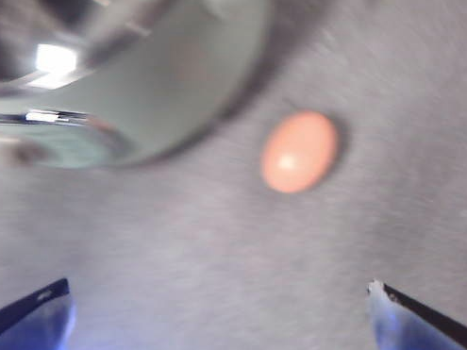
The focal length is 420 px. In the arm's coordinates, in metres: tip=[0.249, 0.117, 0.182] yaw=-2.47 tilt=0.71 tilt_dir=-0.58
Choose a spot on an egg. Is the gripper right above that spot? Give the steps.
Egg: pixel (298, 151)
Going straight down, the gripper lands at: (283, 316)
Offset right in the image ≈ 0.018 m
Offset up in the image ≈ 0.105 m
Image right, in the arm's axes = (cos(yaw), sin(yaw)) = (cos(-2.47), sin(-2.47)) = (-0.783, -0.622)
Image up, in the arm's axes = (-sin(yaw), cos(yaw)) = (0.622, -0.783)
Move = offset right × image right + offset up × image up = 0.018 × (-0.783, -0.622) + 0.105 × (0.622, -0.783) = (0.051, -0.093) m
Target = tip + move = (0.249, 0.117) + (0.051, -0.093) = (0.300, 0.024) m
Length of the move = √(0.051² + (-0.093)²) = 0.106 m
Lined up (within 0.02 m)? 0.106 ≥ 0.02, so no
